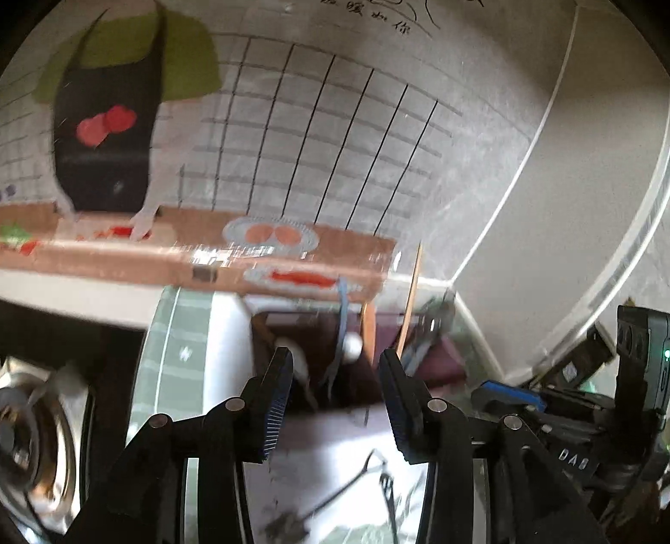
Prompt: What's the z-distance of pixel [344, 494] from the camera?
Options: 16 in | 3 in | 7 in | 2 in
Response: 7 in

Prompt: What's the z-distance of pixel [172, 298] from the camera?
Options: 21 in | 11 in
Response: 11 in

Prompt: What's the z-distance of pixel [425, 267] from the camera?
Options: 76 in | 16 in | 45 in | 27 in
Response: 16 in

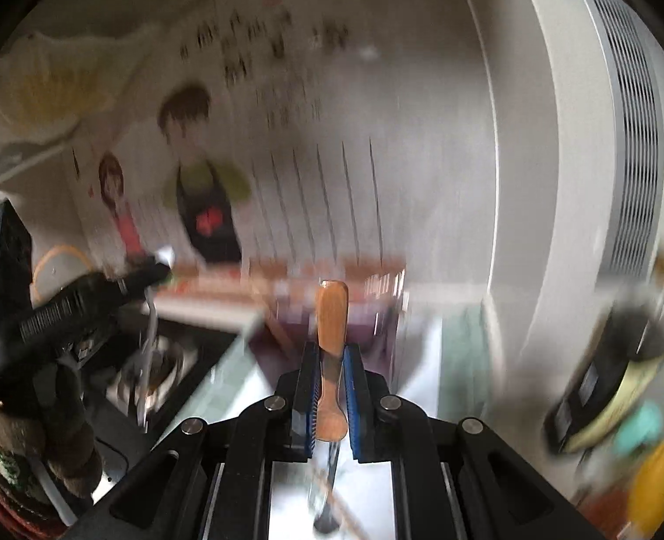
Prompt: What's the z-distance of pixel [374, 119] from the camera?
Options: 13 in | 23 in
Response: 13 in

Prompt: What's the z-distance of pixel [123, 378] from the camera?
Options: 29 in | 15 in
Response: 15 in

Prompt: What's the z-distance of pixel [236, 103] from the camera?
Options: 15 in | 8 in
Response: 15 in

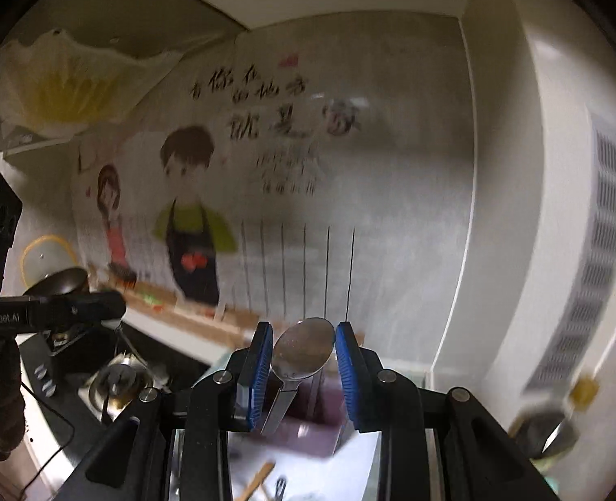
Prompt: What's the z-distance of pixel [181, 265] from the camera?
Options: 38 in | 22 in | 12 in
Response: 22 in

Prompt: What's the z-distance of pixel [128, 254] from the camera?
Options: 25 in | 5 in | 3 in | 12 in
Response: 25 in

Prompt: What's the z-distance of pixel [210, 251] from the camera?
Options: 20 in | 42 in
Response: 20 in

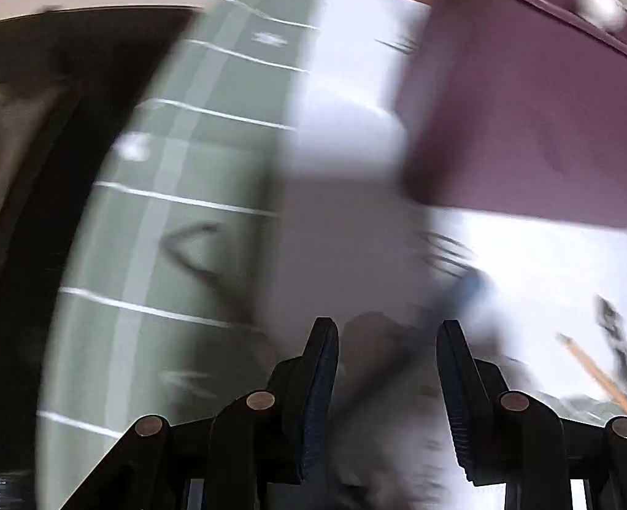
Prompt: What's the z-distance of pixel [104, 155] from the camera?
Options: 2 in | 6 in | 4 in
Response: 6 in

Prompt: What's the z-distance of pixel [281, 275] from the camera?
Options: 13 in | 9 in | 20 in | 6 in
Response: 6 in

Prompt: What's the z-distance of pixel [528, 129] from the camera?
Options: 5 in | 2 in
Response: 5 in

